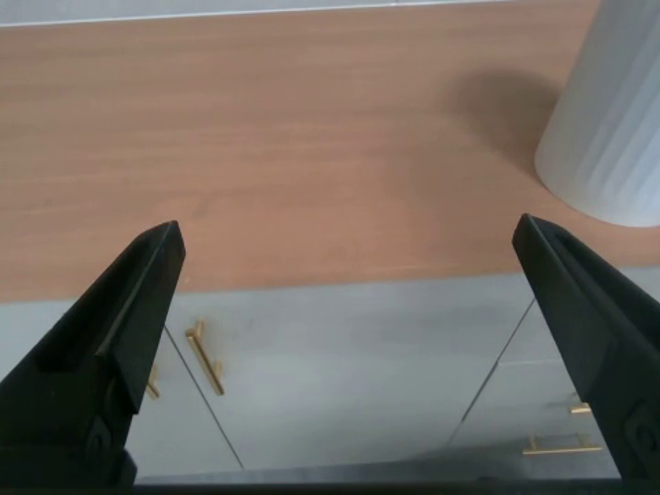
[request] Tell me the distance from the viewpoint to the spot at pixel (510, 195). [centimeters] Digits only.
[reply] 49.6
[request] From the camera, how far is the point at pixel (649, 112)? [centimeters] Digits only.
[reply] 37.4
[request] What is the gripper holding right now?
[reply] The gripper isn't holding anything; its jaws are apart and empty.
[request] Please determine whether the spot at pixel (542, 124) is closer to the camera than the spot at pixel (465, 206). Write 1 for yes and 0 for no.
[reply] 0
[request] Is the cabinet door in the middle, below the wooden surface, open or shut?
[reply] It is shut.
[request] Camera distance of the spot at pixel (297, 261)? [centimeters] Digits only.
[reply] 42.8
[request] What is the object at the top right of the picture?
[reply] It is a white, ribbed, rounded object that looks like a vase or pot.
